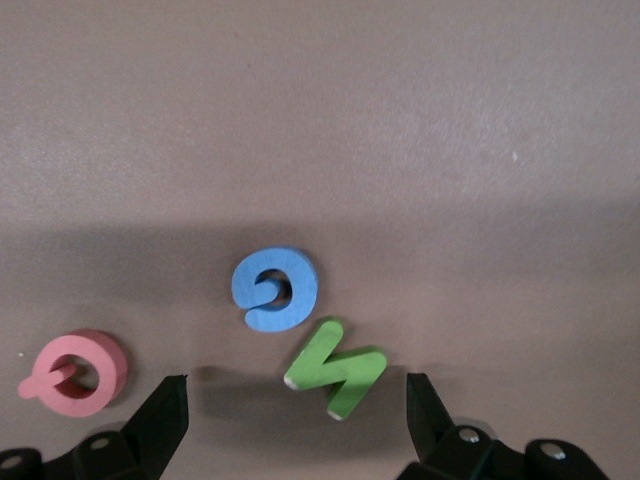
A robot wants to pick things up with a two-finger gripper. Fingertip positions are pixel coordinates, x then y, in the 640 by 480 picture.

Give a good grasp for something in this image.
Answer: [[41, 315], [124, 426]]

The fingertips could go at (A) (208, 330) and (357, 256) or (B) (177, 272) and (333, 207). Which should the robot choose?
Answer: A

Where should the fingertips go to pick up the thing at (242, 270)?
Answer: [[217, 287], [334, 280]]

